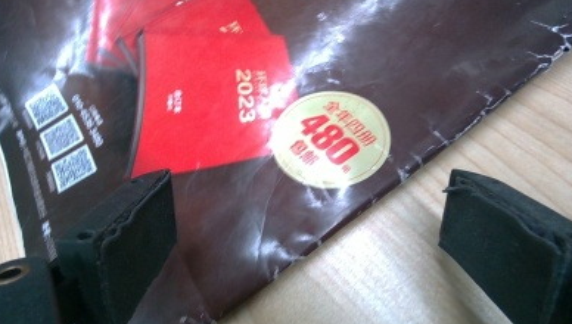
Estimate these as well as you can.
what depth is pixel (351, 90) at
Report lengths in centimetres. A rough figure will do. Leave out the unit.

13

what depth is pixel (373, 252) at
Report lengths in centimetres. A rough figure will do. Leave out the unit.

10

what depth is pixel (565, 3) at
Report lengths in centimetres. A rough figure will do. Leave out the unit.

14

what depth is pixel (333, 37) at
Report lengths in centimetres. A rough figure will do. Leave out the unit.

15

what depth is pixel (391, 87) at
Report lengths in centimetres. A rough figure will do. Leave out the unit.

13

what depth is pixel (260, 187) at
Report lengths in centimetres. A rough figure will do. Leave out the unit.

11

